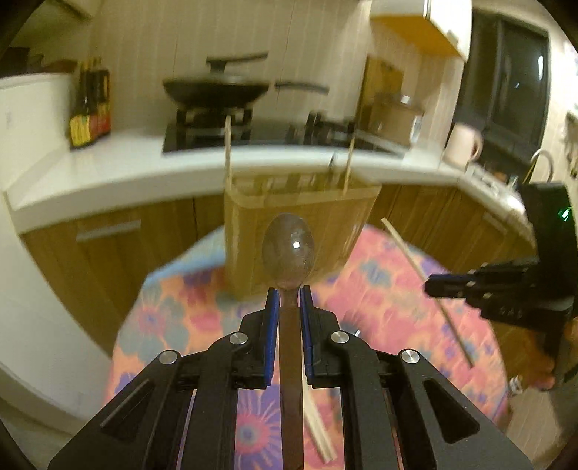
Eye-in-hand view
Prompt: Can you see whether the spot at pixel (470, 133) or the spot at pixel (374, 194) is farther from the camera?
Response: spot at pixel (470, 133)

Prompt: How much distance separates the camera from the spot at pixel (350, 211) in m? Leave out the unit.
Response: 0.265

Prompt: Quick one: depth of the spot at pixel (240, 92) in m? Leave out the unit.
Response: 0.480

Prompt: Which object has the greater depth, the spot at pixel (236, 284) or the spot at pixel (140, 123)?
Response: spot at pixel (140, 123)

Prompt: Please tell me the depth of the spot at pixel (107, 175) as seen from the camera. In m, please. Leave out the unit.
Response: 0.282

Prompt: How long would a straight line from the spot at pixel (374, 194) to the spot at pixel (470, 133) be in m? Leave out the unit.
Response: 1.107

